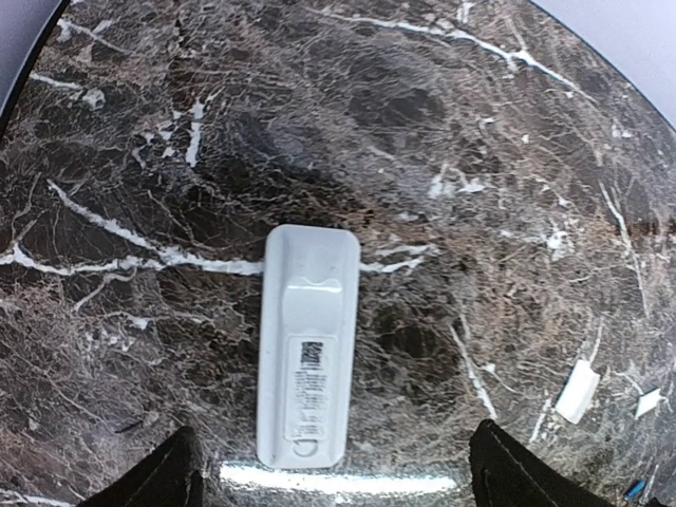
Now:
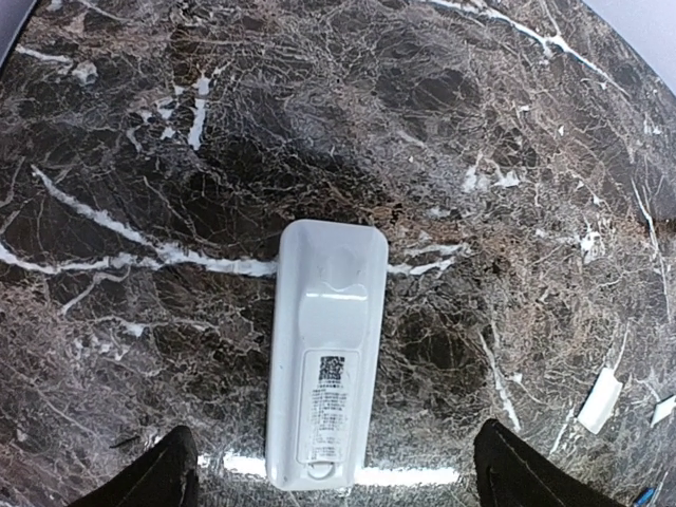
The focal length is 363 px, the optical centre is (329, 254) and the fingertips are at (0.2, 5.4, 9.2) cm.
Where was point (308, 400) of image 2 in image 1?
[291, 381]
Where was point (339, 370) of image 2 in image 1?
[318, 354]
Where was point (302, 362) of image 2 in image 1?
[285, 347]
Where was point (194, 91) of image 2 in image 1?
[191, 115]
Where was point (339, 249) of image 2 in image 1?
[316, 249]
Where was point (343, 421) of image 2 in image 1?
[324, 401]
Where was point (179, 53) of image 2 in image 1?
[176, 82]
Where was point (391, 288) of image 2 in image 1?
[365, 285]
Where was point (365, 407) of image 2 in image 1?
[344, 389]
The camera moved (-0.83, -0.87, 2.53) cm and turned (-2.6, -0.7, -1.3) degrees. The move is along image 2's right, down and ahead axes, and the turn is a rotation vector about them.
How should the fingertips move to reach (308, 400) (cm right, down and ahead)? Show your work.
Same point in image 1: (291, 381)
Lens distortion: small
With the camera's turn undone = (291, 381) rotated by (2.6, 0.7, 1.3) degrees = (293, 362)
Shift in y = 362 - 400 = -38 px
Pixels from centre = 362 - 254 = 108 px
Depth = (focal length * move down - pixels from centre * move ahead) / shift = (363 * (-0.87) - 108 * 2.53) / (-38) = (-315.81 - 273.24) / (-38) = -589.05 / (-38) = 15.5 cm
Right of the camera: about -0.9 cm
Down from the camera: about 6.6 cm
Offset = (right, down, depth) - fingertips = (-0.9, 6.6, 15.5) - (0.2, 5.4, 9.2) = (-1.1, 1.2, 6.3) cm
Would the fingertips close on that exact spot? no
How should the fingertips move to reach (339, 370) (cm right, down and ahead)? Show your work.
Same point in image 1: (318, 354)
Lens distortion: small
With the camera's turn undone = (318, 354) rotated by (2.6, 0.7, 1.3) degrees = (320, 336)
Shift in y = 336 - 370 = -34 px
Pixels from centre = 336 - 254 = 82 px
Depth = (focal length * move down - pixels from centre * move ahead) / shift = (363 * (-0.87) - 82 * 2.53) / (-34) = (-315.81 - 207.46) / (-34) = -523.27 / (-34) = 15.4 cm
Right of the camera: about 0.5 cm
Down from the camera: about 5.1 cm
Offset = (right, down, depth) - fingertips = (0.5, 5.1, 15.4) - (0.2, 5.4, 9.2) = (0.3, -0.3, 6.2) cm
Would the fingertips close on that exact spot? no
